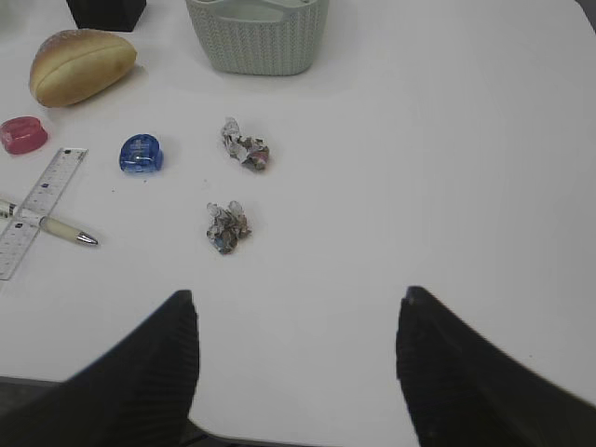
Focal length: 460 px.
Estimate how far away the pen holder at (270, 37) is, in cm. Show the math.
Actual span ≈ 13.3 cm
Opposite edges: (198, 37), (320, 37)
Span in the image = 320 - 198 = 122 px
Depth = focal length * actual span / span in the image = 460 * 13.3 / 122 = 50.1 cm
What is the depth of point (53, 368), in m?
0.33
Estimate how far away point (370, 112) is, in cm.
50.0
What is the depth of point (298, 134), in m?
0.48
